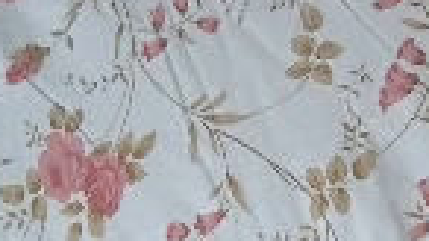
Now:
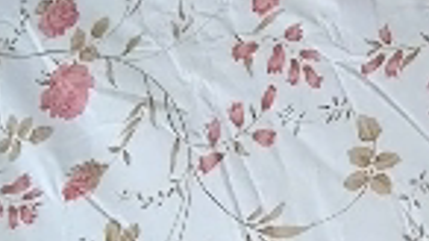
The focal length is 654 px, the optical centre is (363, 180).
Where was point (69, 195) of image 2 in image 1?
[12, 78]
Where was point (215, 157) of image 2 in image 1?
[159, 43]
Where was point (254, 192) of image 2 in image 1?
[197, 80]
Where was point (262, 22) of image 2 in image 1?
out of view
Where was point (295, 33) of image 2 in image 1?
out of view
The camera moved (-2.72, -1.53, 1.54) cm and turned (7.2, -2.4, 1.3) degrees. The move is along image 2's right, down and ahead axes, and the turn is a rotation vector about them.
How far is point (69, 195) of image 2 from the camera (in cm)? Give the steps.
Same point in image 1: (12, 78)
Lens distortion: small, but non-square pixels can throw off triangulation
Depth ≈ 64.1 cm
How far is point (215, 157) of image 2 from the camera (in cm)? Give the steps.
Same point in image 1: (159, 43)
Lens distortion: small, but non-square pixels can throw off triangulation
Depth ≈ 60.6 cm
